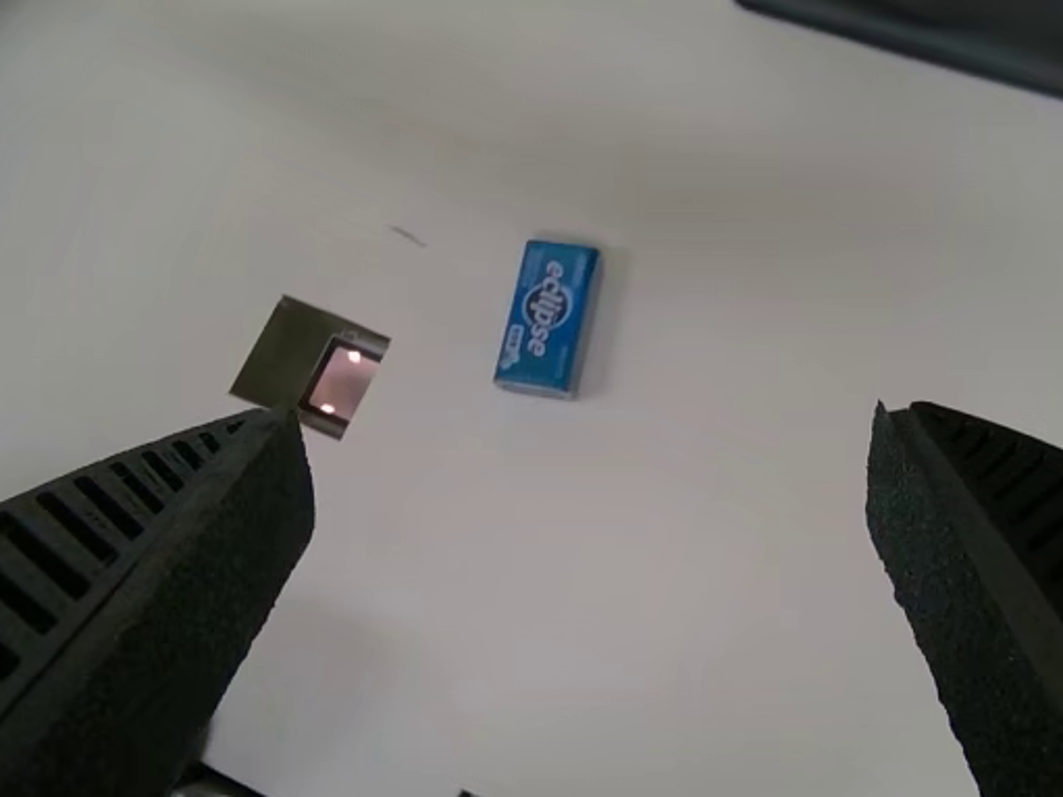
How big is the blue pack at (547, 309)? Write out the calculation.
Actual size ≈ 7.8 cm
Edges: (533, 392), (559, 244)
Apparent size = sqrt((559 - 533)^2 + (392 - 244)^2) = 150 px
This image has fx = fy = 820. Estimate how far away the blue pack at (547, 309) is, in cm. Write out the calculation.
Depth = focal length * actual size / apparent size = 820 * 7.8 / 150 = 42.6 cm
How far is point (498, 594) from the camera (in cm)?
39.5
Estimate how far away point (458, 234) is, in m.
0.448
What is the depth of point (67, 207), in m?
0.475
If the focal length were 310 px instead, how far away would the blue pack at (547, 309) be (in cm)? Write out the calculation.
Depth = focal length * actual size / apparent size = 310 * 7.8 / 150 = 16.1 cm
